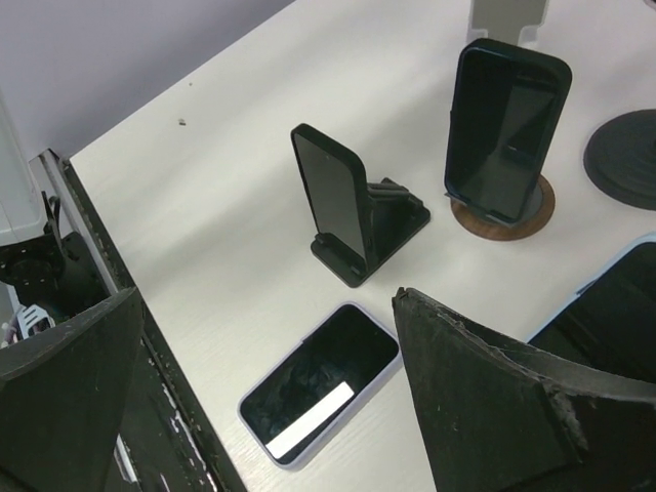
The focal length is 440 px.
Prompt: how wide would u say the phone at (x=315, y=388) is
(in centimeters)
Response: Approx. 7.5 cm.

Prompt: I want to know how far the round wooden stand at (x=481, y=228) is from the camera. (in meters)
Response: Approx. 0.426 m.

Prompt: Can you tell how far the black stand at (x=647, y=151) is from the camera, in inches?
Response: Approx. 15.9 in.

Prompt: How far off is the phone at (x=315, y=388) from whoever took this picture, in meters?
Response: Approx. 0.391 m.

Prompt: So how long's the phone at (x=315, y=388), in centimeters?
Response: Approx. 14.8 cm.

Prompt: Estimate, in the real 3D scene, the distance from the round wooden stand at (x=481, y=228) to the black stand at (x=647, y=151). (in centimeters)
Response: Approx. 16.1 cm.

